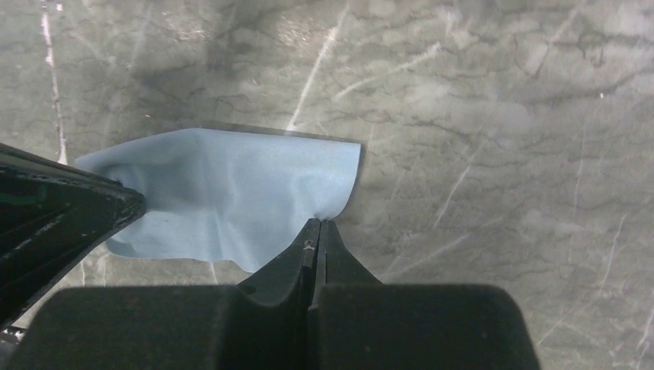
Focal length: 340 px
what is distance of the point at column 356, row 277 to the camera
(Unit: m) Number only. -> 0.082
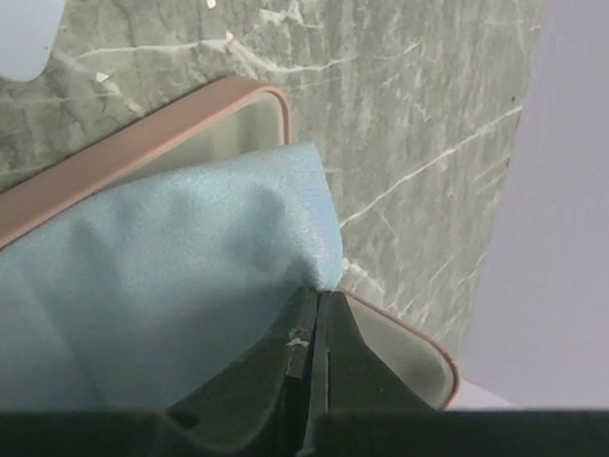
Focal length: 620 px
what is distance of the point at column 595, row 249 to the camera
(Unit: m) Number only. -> 0.528
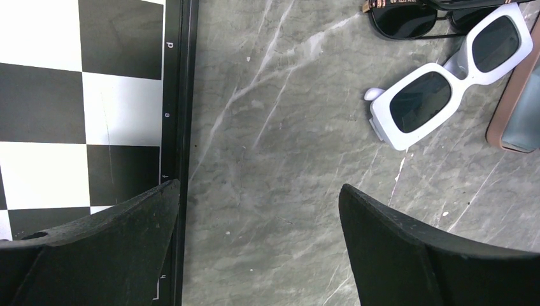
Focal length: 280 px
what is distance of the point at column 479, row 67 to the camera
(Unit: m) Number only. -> 0.203
